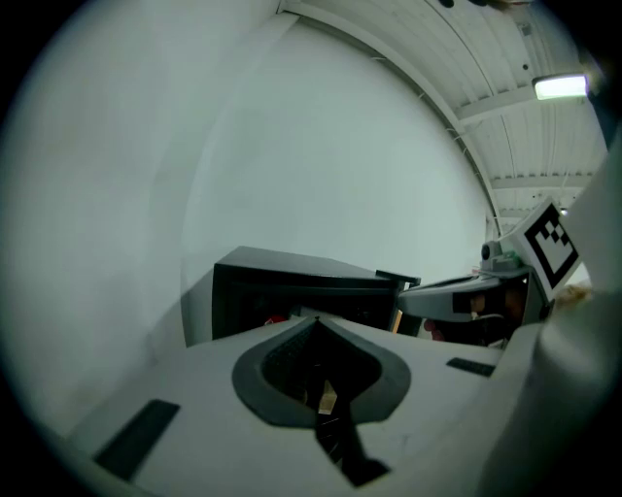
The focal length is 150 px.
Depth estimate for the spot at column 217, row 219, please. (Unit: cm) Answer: 44.4 cm
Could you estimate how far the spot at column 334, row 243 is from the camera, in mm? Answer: 620 mm
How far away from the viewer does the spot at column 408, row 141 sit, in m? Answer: 0.801 m
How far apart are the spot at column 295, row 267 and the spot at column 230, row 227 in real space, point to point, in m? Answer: 0.347 m
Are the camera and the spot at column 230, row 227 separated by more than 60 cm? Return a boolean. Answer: False
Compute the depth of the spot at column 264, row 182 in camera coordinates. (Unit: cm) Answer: 49.6 cm
